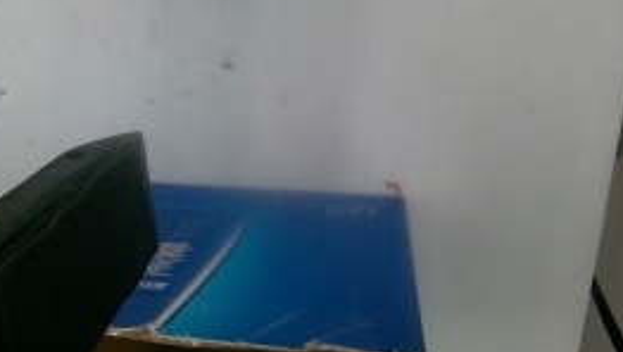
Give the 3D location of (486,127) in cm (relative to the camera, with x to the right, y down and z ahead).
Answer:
(11.5, -3.2, 32.9)

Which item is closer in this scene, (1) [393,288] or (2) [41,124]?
(1) [393,288]

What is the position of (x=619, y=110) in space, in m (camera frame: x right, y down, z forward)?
(0.200, -0.042, 0.316)

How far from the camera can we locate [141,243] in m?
0.093

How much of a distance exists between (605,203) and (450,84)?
0.137 metres

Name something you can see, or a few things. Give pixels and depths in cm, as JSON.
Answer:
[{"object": "box", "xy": [303, 286], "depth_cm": 24.3}]

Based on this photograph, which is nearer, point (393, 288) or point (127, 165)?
point (127, 165)

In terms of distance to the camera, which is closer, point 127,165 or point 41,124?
point 127,165

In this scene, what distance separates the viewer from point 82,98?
0.353 metres

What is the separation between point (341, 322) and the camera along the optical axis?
0.218 m

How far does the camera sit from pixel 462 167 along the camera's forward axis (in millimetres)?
340

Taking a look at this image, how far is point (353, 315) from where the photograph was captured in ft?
0.732

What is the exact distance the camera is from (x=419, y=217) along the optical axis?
35.6 centimetres

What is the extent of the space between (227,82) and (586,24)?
0.756 ft

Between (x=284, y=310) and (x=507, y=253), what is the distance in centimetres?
20.0

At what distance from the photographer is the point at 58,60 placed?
34.6 centimetres

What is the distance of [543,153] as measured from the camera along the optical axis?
331mm

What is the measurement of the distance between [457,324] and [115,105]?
0.286m
